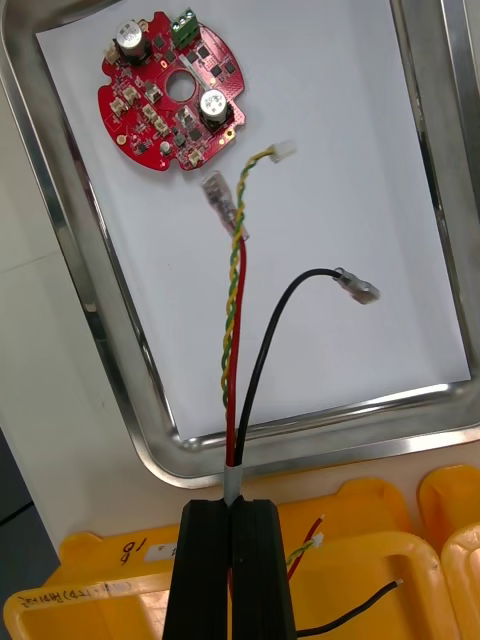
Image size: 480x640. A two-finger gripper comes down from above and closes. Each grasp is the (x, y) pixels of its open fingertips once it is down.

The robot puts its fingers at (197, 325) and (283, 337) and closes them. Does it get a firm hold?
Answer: Yes

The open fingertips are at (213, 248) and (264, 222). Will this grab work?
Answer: Yes

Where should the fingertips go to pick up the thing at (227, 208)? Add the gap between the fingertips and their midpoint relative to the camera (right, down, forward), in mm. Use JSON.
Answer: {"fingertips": [[208, 284], [275, 209]], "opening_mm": 66, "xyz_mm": [6, -46, 258]}

